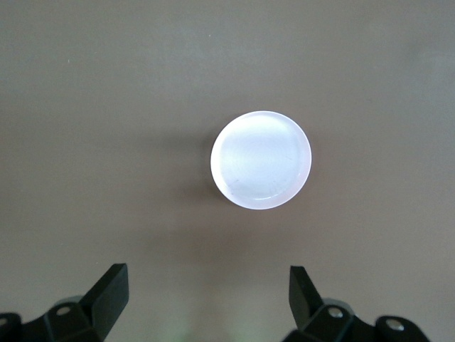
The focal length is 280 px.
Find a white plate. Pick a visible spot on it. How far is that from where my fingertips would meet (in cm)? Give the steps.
Where the fingertips would meet: at (211, 272), depth ≈ 16.4 cm
White plate: at (261, 152), depth ≈ 51.5 cm
Ahead = object depth − fingertip depth = 51.5 − 16.4 = 35.1 cm
Right of the fingertips ≈ 7.1 cm
Down from the fingertips ≈ -9.6 cm
Total distance = √(ahead² + right² + down²) = √(35.1² + 7.1² + (-9.6)²) = 37.1 cm
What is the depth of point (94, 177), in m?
0.52
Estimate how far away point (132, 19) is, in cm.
44.8
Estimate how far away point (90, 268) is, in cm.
57.1
